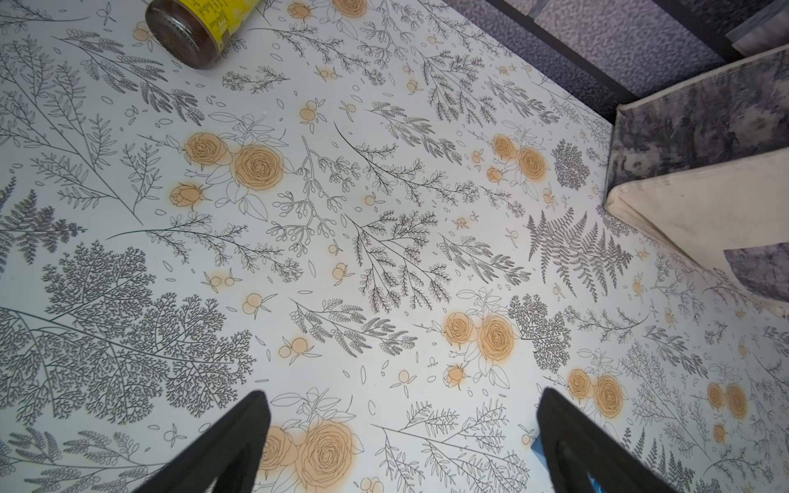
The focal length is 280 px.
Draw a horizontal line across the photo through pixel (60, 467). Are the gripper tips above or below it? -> Above.
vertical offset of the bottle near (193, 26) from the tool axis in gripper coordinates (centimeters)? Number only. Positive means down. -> -13.0
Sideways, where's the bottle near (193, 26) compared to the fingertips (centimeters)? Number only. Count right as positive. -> -14.9
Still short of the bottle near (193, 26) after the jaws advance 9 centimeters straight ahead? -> Yes.
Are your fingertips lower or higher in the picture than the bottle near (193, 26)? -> Lower.
